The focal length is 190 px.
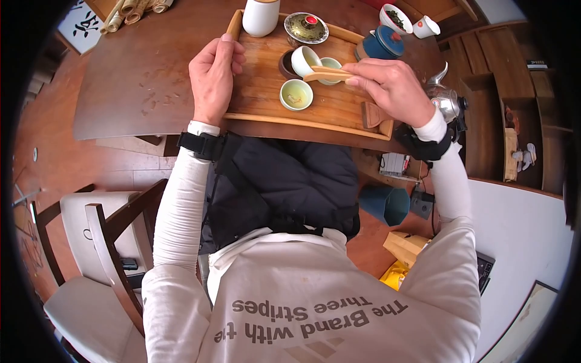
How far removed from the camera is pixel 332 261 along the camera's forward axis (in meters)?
0.36

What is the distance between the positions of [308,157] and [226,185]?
229mm

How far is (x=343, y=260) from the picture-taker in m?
0.39

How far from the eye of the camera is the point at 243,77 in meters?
0.29

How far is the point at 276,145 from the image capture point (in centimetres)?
45.8

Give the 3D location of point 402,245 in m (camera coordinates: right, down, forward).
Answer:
(0.803, 0.457, 1.159)

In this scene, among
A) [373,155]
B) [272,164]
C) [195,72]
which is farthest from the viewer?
[373,155]

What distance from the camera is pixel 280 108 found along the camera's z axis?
1.058 feet

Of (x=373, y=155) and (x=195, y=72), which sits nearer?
(x=195, y=72)

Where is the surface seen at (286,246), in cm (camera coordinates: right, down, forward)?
(-1.4, 11.7, 33.1)

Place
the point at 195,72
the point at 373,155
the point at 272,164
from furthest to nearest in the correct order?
the point at 373,155
the point at 272,164
the point at 195,72

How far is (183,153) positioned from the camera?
0.709 ft

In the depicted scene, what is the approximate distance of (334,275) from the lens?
0.28 meters

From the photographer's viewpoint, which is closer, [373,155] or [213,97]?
[213,97]

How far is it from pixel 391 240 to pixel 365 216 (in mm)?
335

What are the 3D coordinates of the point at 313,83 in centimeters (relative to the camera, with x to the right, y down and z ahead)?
(3.8, -19.6, 32.6)

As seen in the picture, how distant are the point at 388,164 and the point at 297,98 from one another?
0.72m

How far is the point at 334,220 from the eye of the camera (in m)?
0.46

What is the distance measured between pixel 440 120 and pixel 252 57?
338 mm

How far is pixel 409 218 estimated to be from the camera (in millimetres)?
1303

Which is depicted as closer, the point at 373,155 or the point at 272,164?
the point at 272,164

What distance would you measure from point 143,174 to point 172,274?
90.5 cm

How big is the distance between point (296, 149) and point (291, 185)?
0.14 metres
